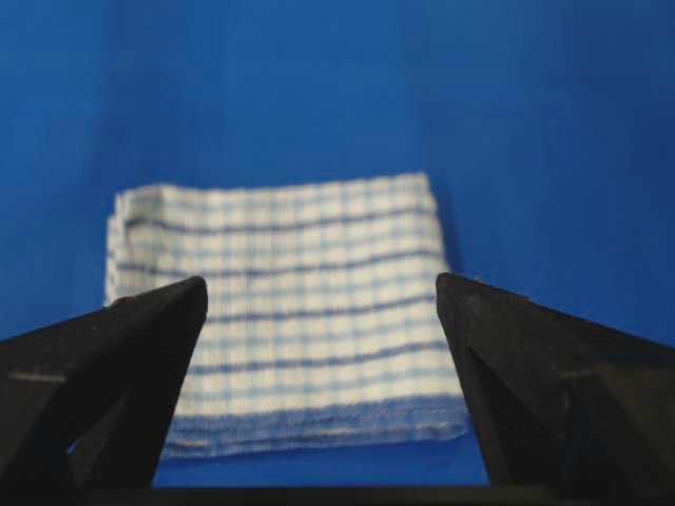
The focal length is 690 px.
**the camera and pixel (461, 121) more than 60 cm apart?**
no

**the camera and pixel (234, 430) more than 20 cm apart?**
yes

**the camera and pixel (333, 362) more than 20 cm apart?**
yes

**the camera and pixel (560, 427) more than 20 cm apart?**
no

